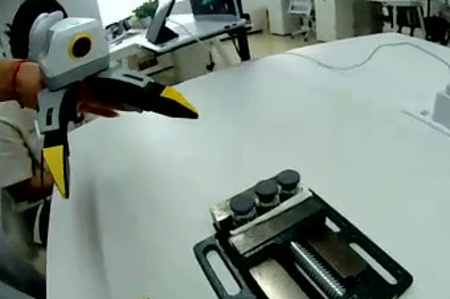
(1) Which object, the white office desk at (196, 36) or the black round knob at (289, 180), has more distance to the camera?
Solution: white office desk
